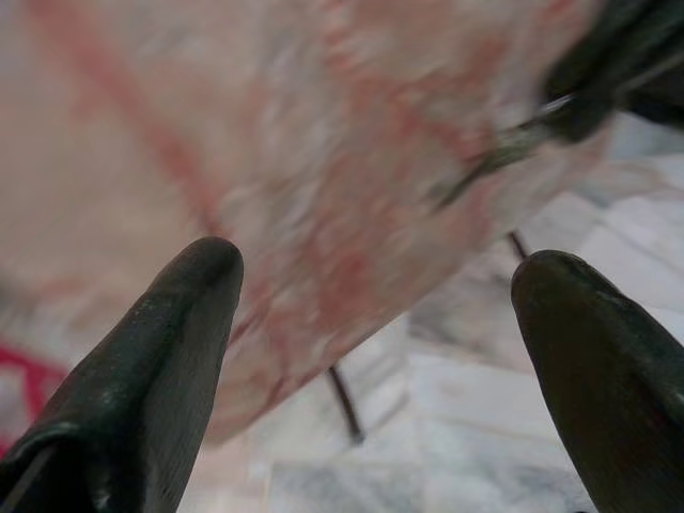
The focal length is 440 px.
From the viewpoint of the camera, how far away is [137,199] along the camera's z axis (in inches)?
12.35

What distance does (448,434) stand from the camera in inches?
30.74

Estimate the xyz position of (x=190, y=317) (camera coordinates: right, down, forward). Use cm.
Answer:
(-2.4, 1.0, 7.0)

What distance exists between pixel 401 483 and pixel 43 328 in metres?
0.627

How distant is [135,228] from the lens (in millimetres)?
326

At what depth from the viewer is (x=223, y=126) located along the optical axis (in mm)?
320

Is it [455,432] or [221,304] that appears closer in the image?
[221,304]

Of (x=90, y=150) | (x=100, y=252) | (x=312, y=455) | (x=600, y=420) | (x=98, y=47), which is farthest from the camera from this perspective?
(x=312, y=455)

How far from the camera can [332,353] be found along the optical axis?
2.000 ft

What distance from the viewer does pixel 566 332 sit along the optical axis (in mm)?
80

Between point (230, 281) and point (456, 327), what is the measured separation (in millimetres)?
851

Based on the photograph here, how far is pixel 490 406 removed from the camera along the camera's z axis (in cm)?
80.0

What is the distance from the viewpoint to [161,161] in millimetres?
308

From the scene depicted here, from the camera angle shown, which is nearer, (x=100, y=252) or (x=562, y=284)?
(x=562, y=284)

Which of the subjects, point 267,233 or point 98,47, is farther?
point 267,233

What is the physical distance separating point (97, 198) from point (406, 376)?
68.3 centimetres

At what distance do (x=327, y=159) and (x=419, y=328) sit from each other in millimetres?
582

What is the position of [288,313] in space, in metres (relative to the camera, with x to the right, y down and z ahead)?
(-0.060, 0.064, 0.496)

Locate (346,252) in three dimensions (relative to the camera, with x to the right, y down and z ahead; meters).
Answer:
(0.007, -0.006, 0.495)

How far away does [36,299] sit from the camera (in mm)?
316

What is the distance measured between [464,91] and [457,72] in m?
0.028

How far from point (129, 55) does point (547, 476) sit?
32.76 inches

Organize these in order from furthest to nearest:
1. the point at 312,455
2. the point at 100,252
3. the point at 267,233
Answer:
the point at 312,455 > the point at 267,233 > the point at 100,252
